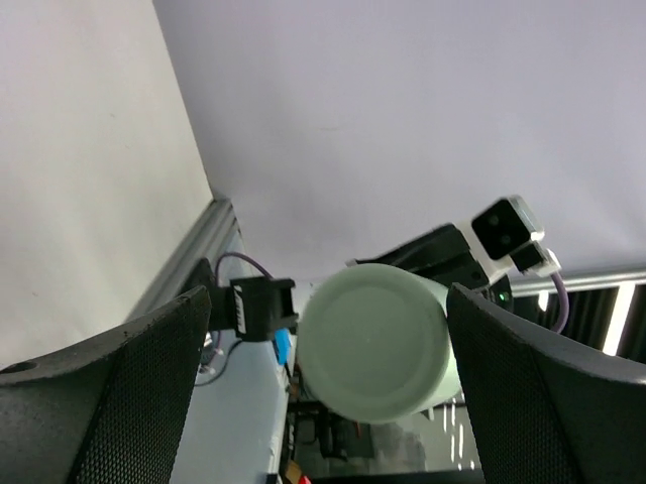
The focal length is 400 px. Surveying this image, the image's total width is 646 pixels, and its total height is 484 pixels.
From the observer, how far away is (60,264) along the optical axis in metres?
0.344

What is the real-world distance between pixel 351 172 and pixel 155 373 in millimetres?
698

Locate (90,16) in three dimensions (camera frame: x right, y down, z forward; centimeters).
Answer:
(-26.0, -24.8, 42.7)

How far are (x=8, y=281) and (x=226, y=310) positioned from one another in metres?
0.271

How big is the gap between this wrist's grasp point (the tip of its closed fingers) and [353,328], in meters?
0.018

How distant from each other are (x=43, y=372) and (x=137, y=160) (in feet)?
1.541

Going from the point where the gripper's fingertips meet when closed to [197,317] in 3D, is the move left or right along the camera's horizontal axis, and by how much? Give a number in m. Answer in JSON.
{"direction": "left", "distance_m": 0.045}

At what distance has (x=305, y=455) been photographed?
10.453 feet

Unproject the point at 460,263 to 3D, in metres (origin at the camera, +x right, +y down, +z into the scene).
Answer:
(0.105, 0.016, 0.315)

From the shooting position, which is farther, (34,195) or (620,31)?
(620,31)

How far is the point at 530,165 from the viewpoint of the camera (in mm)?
756

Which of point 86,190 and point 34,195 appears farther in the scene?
point 86,190

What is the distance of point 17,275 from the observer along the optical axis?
0.301 meters

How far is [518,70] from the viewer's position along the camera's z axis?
0.672 meters

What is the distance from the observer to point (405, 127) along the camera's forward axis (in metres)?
0.729

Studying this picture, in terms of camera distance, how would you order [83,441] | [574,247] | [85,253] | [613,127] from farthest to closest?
[574,247] > [613,127] > [85,253] > [83,441]

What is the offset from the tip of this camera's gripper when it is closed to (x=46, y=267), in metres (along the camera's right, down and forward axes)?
(-0.235, 0.002, 0.180)

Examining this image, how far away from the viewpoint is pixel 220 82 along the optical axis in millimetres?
699

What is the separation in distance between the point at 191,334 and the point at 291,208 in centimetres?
69.8

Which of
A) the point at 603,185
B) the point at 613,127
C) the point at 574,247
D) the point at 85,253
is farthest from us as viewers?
the point at 574,247

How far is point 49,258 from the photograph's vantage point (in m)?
0.334

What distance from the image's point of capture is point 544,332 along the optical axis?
0.313 ft

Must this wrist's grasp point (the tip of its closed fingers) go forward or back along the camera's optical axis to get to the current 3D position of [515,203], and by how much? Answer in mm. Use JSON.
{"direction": "forward", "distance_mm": 167}

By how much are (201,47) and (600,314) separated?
118.27 inches

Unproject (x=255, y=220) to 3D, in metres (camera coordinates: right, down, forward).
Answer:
(-0.154, -0.049, 0.839)

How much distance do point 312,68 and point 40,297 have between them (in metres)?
0.545

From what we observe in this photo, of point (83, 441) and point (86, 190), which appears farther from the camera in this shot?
point (86, 190)
